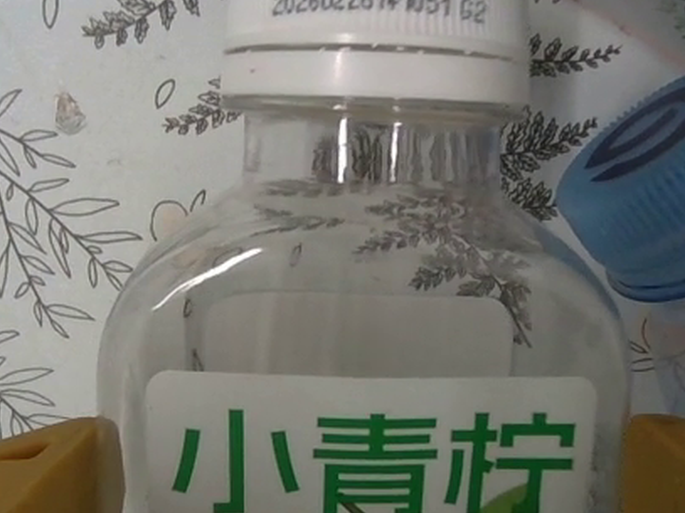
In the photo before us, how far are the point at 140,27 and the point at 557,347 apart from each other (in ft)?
0.270

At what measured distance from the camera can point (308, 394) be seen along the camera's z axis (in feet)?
0.231

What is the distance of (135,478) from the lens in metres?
0.077

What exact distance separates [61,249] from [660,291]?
9.6 cm

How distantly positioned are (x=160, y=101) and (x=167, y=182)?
1.4 cm

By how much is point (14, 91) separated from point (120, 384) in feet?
0.202

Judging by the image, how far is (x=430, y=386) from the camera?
70mm

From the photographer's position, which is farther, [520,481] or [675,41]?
[675,41]

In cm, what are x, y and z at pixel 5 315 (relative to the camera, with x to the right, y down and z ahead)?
(-5.9, 1.0, 11.8)

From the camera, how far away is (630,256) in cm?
8.5

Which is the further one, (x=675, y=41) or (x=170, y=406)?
(x=675, y=41)

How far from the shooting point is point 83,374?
4.75 inches

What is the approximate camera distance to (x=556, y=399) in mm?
73

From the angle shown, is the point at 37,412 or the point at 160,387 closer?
the point at 160,387

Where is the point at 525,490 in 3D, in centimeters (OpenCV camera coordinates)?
(2.0, 2.5, 7.3)

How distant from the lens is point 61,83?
0.361 ft

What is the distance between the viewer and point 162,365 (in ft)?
0.240

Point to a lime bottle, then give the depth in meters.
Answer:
[366,312], 0.070 meters
